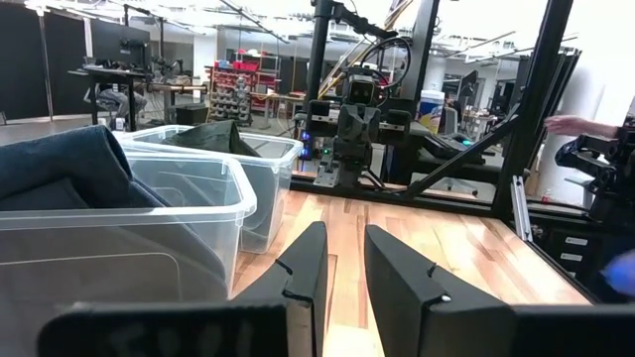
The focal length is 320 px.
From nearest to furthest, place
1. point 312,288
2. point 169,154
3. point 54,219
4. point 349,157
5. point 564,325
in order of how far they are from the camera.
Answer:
1. point 564,325
2. point 312,288
3. point 54,219
4. point 169,154
5. point 349,157

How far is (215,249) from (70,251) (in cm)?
11.9

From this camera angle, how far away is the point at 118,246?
0.281 m

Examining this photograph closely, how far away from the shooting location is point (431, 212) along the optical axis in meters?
0.590

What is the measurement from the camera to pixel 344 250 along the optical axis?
44.7 cm

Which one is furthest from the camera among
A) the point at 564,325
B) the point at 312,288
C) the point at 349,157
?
the point at 349,157

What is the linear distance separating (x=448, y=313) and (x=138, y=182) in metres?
0.295

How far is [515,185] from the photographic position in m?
0.670

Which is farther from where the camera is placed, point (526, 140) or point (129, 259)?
point (526, 140)

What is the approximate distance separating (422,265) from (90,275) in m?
0.317

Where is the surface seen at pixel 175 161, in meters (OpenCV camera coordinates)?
(-0.189, -0.026, 0.417)

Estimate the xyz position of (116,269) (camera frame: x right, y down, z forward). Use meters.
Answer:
(-0.187, 0.081, 0.293)

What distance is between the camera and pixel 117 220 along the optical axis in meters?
0.260

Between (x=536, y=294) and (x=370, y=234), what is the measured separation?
0.418 metres

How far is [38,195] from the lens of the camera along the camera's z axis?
240 mm

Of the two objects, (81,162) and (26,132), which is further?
(26,132)

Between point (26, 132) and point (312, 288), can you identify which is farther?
point (26, 132)

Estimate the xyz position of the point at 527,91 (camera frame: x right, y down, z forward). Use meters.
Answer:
(0.445, -0.193, 0.684)

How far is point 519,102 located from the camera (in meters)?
0.693

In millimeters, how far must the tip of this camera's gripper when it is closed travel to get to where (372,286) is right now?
21

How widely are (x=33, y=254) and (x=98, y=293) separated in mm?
67

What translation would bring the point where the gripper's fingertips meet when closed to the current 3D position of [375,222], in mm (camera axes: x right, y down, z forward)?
(82, 49, 424)

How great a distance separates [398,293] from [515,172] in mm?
769

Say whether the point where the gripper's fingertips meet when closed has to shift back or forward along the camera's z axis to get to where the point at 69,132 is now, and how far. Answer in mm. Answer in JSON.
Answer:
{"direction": "forward", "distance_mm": 130}

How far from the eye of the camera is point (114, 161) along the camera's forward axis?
0.250 m

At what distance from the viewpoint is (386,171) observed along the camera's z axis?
2.500 ft

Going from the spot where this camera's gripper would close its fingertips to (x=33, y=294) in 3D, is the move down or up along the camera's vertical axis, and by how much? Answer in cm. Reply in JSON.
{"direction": "down", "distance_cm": 7.6}
